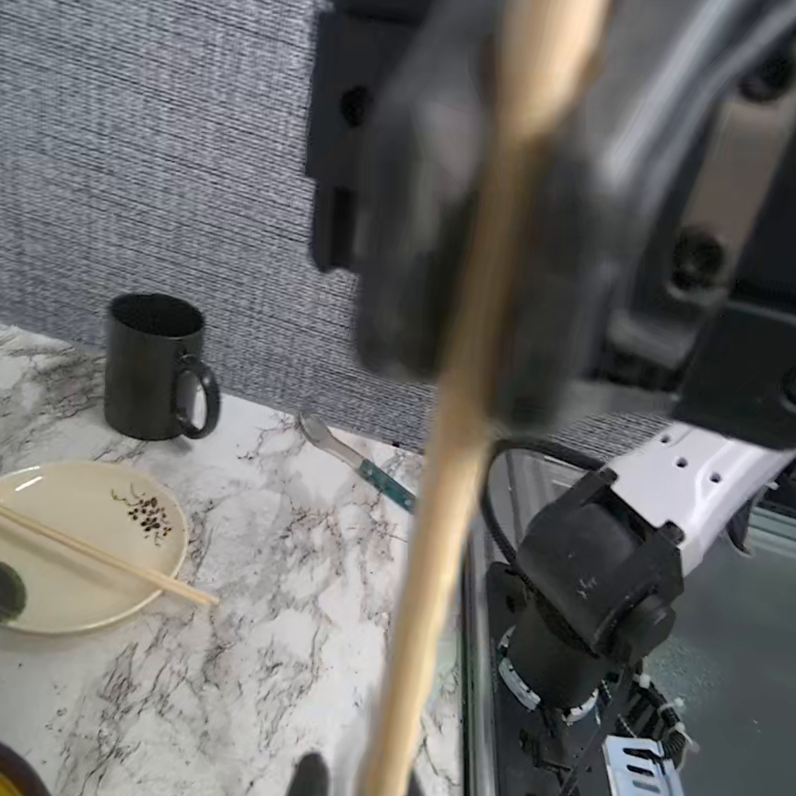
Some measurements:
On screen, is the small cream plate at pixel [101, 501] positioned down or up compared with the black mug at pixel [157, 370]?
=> Down.
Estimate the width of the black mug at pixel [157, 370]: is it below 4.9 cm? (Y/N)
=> N.
